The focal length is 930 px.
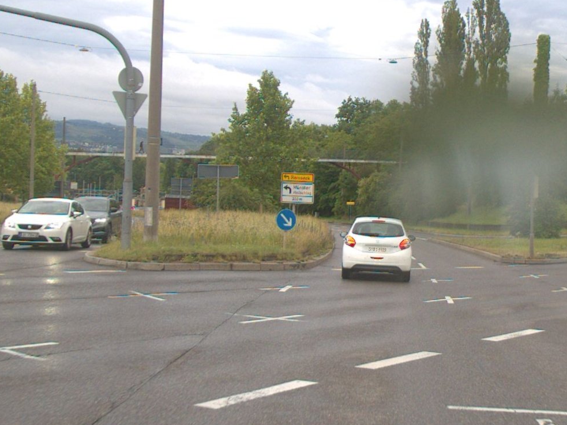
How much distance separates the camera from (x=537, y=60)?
180ft

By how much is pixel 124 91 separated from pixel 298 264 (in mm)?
6102

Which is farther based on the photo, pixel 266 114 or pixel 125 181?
pixel 266 114

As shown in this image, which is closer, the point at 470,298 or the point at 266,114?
the point at 470,298

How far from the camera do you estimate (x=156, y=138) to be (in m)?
26.4

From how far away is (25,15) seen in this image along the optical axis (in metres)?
22.8

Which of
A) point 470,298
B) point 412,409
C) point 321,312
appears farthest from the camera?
point 470,298

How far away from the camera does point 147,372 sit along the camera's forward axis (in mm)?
8896

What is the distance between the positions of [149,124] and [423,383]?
1885cm

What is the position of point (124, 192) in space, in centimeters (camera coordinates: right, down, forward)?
(-385, -46, 2331)

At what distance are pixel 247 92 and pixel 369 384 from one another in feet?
193

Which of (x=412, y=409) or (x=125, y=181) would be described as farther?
(x=125, y=181)

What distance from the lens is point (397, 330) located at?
1271 cm

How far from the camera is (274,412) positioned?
7.26m

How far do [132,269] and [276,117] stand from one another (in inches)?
1791

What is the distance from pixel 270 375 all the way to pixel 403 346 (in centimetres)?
270

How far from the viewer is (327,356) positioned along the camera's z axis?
1025 cm

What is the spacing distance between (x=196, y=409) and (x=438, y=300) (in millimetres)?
10772

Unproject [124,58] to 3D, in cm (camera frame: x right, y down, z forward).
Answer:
(-384, -357, 2326)

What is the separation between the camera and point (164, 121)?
2654cm

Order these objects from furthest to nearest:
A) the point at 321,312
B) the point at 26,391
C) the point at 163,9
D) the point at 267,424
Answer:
the point at 163,9 > the point at 321,312 > the point at 26,391 > the point at 267,424

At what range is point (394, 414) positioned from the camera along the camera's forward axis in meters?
7.16

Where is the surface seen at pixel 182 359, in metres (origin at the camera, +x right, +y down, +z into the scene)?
(-1.04, 1.46, 9.90)
